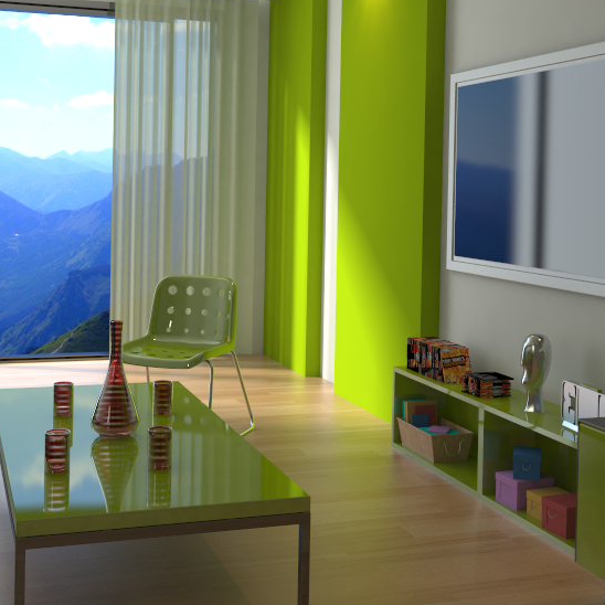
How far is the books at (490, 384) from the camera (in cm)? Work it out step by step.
Endpoints: (463, 384), (510, 384)
Actual size ≈ 19.5 cm
Size in the image = 510 - 463 = 47 px
Focal length ≈ 980 px
Distance = focal length * actual size / size in the image = 980 * 19.5 / 47 = 406.6 cm
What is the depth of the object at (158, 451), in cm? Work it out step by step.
Endpoints: (159, 426), (159, 470)
Actual size ≈ 13.7 cm
Size in the image = 470 - 426 = 44 px
Distance = focal length * actual size / size in the image = 980 * 13.7 / 44 = 305.1 cm
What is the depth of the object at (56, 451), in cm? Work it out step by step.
Endpoints: (57, 428), (57, 474)
Actual size ≈ 13.9 cm
Size in the image = 474 - 428 = 46 px
Distance = focal length * actual size / size in the image = 980 * 13.9 / 46 = 296.1 cm
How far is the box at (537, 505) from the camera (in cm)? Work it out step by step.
Endpoints: (559, 487), (528, 519)
Actual size ≈ 16.5 cm
Size in the image = sqrt((559 - 528)^2 + (519 - 487)^2) = 45 px
Distance = focal length * actual size / size in the image = 980 * 16.5 / 45 = 359.3 cm
